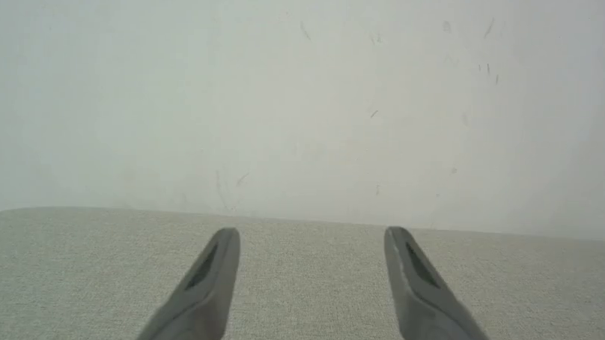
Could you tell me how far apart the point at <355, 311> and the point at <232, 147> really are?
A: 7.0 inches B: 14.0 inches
B: 14.0 inches
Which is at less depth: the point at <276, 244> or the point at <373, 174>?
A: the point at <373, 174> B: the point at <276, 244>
B: the point at <276, 244>
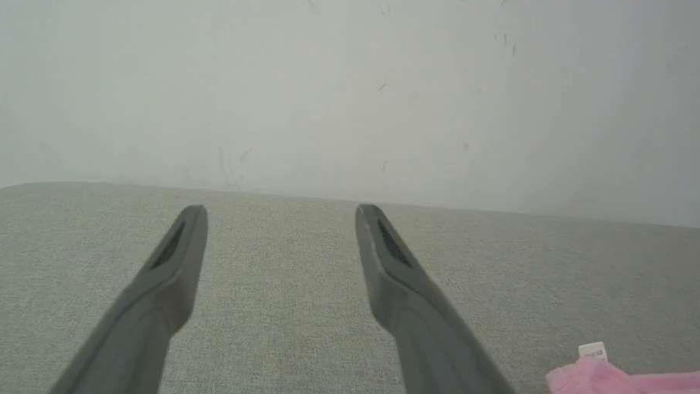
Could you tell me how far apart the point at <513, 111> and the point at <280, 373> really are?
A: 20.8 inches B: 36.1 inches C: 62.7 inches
A: 20.8 inches
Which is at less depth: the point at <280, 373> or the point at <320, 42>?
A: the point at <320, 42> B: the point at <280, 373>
B: the point at <280, 373>
